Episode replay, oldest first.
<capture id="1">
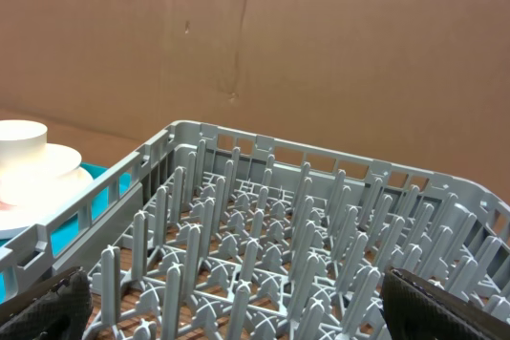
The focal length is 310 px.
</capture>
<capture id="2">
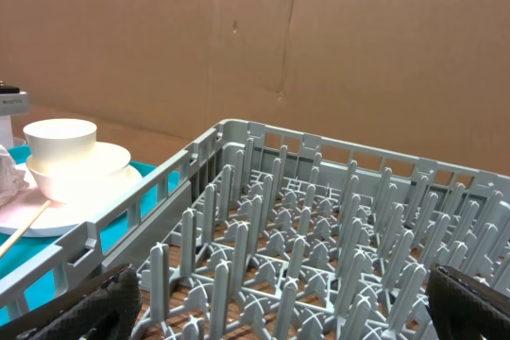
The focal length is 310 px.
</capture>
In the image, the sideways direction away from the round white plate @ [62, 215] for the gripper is right.
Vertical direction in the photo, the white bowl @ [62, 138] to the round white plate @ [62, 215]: down.
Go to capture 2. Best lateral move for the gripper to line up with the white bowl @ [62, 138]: left.
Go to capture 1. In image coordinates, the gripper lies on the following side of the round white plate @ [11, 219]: right.
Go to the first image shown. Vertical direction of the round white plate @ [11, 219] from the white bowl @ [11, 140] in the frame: down
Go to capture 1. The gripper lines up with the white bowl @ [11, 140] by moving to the left.
